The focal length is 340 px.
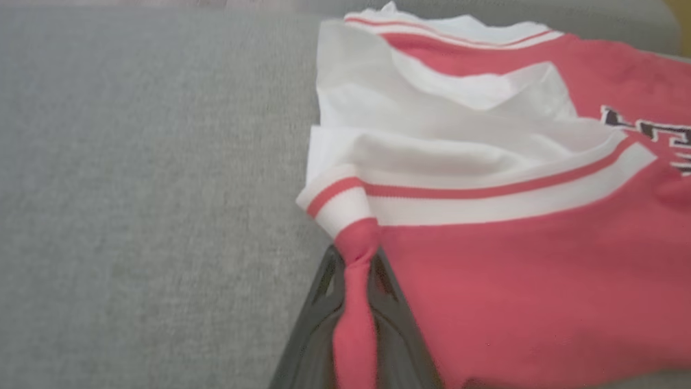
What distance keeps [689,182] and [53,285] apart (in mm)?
236

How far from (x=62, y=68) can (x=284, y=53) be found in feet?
0.373

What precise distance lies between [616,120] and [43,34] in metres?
0.326

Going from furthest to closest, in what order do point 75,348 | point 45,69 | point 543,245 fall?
point 45,69, point 543,245, point 75,348

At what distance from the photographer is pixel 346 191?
9.9 cm

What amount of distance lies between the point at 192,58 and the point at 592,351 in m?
0.219

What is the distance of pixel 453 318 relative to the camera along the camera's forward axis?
0.306 ft

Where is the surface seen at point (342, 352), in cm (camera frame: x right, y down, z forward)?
(-0.1, 3.3, 6.8)

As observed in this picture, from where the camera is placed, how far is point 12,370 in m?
0.082

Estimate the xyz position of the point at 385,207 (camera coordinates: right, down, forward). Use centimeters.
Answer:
(1.4, 0.5, 11.5)

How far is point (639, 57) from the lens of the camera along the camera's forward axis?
0.731ft

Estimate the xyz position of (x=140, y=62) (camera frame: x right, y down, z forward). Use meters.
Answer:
(-0.108, -0.069, 0.182)

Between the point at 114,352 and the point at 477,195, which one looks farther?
the point at 477,195

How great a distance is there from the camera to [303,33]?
0.738ft

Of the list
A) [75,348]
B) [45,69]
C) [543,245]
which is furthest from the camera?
[45,69]

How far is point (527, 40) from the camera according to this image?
0.232m

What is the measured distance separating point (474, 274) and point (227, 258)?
7.9cm

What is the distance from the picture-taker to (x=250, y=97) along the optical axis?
0.543ft

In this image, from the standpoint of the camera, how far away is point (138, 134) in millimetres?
142

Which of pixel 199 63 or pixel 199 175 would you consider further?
pixel 199 63

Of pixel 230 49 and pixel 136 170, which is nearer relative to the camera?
pixel 136 170

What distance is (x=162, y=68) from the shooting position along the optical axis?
0.587 feet

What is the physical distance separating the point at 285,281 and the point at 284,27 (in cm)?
18.7
